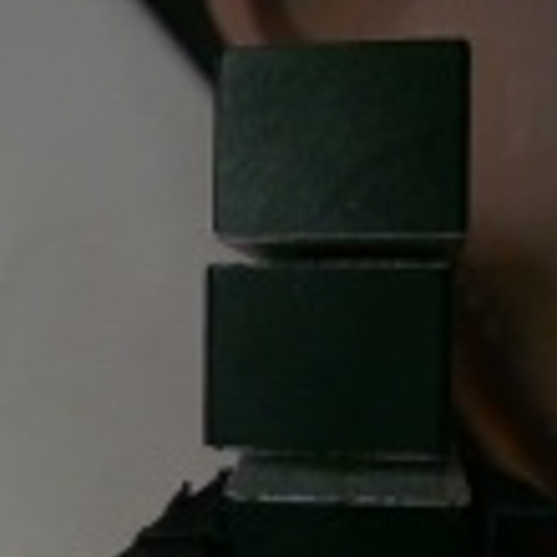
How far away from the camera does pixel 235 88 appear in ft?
0.36

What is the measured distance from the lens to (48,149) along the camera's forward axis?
228mm

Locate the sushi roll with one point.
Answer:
(331,240)

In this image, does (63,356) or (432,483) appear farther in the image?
(63,356)

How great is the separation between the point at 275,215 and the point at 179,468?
135 mm

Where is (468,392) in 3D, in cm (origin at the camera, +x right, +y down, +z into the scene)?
(4.7, 2.1, 19.7)

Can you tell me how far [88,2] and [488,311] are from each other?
0.12m

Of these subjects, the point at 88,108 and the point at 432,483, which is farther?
the point at 88,108

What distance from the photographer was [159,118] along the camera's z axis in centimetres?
21.7

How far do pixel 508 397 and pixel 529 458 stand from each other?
0.041 ft

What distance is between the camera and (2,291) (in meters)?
0.24

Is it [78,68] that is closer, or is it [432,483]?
[432,483]

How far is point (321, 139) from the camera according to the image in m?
0.11

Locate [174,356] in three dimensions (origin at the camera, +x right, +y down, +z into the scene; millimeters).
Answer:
(-30, 17, 227)

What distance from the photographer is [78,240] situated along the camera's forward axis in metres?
0.23

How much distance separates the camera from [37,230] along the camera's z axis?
9.19 inches

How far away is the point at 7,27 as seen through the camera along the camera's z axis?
0.23 meters

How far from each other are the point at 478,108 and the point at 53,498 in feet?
0.51
